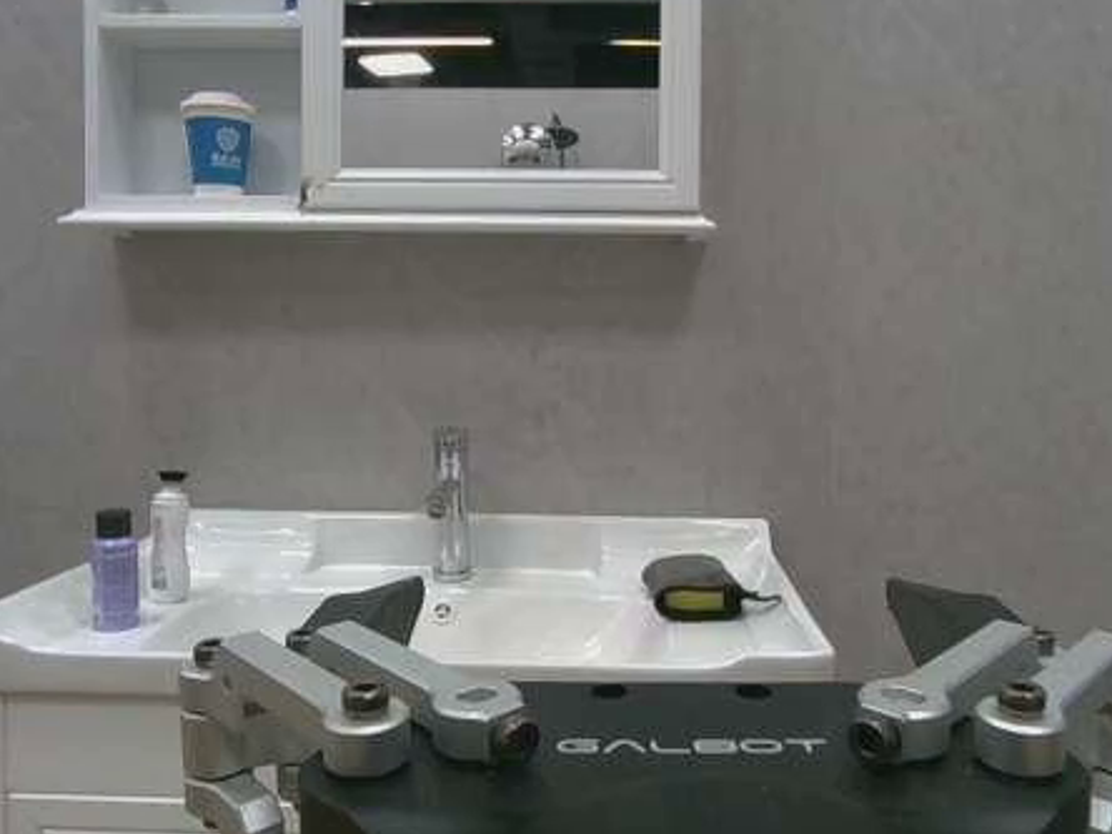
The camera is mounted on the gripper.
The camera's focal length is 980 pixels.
Question: How wide is the blue-and-white cup, for grasping purposes?
A) 7.8 cm
B) 19.6 cm
C) 12.4 cm
Answer: A)

Question: In the real world, how long is the blue-and-white cup?
A) 12.5 cm
B) 26.2 cm
C) 55.2 cm
Answer: A)

